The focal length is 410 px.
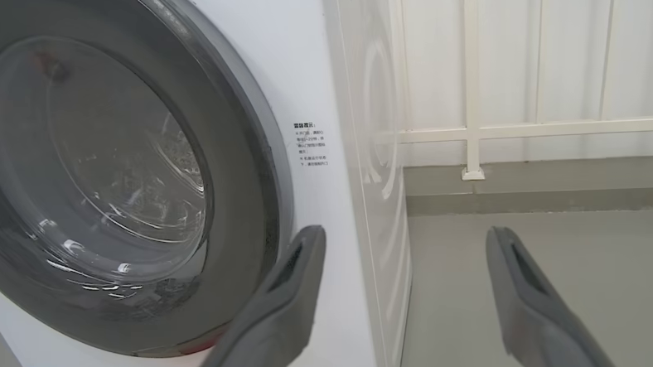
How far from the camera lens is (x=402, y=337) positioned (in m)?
0.758

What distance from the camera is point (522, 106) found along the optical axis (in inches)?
53.07

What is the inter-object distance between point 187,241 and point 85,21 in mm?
271

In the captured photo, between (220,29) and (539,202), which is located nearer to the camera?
(220,29)

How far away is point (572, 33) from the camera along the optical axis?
121.4cm

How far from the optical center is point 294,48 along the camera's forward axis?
16.08 inches

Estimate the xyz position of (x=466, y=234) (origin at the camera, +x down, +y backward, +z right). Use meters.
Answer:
(0.151, -1.148, 0.410)

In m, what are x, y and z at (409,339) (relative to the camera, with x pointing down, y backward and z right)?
(0.323, -0.809, 0.169)

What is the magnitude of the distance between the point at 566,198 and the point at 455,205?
0.345 meters

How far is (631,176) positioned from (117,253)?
1.379 m

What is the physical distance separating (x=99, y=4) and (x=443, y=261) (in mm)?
901

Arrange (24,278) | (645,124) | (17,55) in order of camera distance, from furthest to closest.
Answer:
(645,124) → (24,278) → (17,55)

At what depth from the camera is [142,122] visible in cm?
51.4

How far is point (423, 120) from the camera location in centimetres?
145.9

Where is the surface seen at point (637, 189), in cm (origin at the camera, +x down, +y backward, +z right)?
(1.4, -108.9, 93.1)

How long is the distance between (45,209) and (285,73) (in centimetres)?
42.4

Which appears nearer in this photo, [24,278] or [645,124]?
[24,278]

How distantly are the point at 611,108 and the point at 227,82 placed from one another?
1.349 metres

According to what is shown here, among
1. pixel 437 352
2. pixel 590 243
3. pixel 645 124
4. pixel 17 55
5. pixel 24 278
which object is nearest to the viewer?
pixel 17 55

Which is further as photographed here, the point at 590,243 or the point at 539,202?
the point at 539,202

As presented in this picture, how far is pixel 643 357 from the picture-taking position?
0.643 meters

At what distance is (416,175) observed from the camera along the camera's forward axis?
4.758ft

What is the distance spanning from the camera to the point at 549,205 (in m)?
1.186
